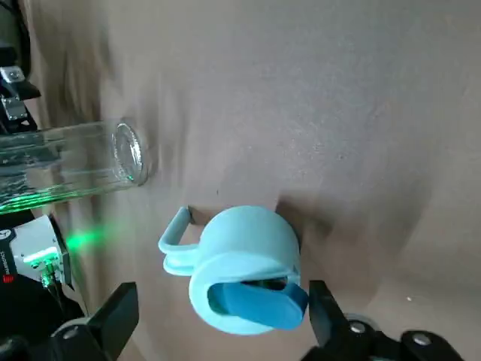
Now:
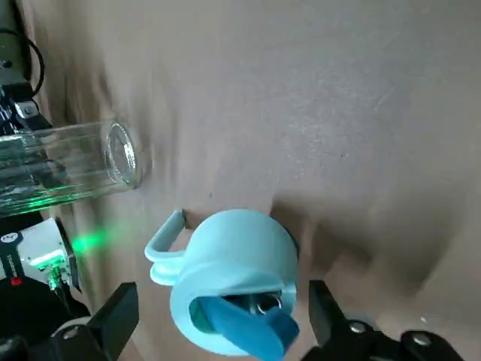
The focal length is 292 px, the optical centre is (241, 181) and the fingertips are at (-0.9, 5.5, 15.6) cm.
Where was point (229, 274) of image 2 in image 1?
[243, 264]
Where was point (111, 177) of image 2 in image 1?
[115, 175]
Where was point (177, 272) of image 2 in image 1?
[193, 263]
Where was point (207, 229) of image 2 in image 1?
[219, 223]
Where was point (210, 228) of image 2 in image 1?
[222, 223]
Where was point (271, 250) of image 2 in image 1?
[278, 242]
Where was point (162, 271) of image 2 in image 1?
[175, 263]
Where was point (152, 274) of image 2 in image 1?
[165, 265]
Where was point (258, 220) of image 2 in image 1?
[266, 216]
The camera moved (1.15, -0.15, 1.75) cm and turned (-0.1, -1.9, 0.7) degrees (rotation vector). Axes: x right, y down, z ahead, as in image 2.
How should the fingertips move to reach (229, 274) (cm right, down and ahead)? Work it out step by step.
Same point in image 1: (243, 264)
Lens distortion: small
Corrected for the turn = (243, 264) rotated by (0.1, 1.9, -0.7) degrees = (254, 263)
Shift in x = 254 - 229 = 25 px
Pixels from centre = 254 - 241 = 13 px
Depth = (focal length * move right - pixels from centre * move ahead) / shift = (292 * 1.15 - 13 * 1.75) / 25 = (335.8 - 22.75) / 25 = 313.05 / 25 = 12.5 cm
Right of the camera = (x - centre x) * depth / focal length = (229 - 241) * 12.5 / 292 = -0.5 cm
Down from the camera = (y - centre y) * depth / focal length = (274 - 181) * 12.5 / 292 = 4.0 cm
From the fingertips = (right, down, depth) - fingertips = (-0.5, 4.0, 12.5) - (-0.9, 5.5, 15.6) = (0.4, -1.5, -3.1) cm
Between the fingers? no
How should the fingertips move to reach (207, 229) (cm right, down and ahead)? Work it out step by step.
Same point in image 1: (219, 223)
Lens distortion: small
Corrected for the turn = (219, 223) rotated by (0.1, 1.9, -0.7) degrees = (229, 223)
Shift in x = 229 - 207 = 22 px
Pixels from centre = 229 - 241 = -12 px
Depth = (focal length * move right - pixels from centre * move ahead) / shift = (292 * 1.15 - (-12) * 1.75) / 22 = (335.8 - (-21)) / 22 = 356.8 / 22 = 16.2 cm
Right of the camera = (x - centre x) * depth / focal length = (207 - 241) * 16.2 / 292 = -1.9 cm
Down from the camera = (y - centre y) * depth / focal length = (229 - 181) * 16.2 / 292 = 2.7 cm
From the fingertips = (right, down, depth) - fingertips = (-1.9, 2.7, 16.2) - (-0.9, 5.5, 15.6) = (-1.0, -2.8, 0.6) cm
Between the fingers? no
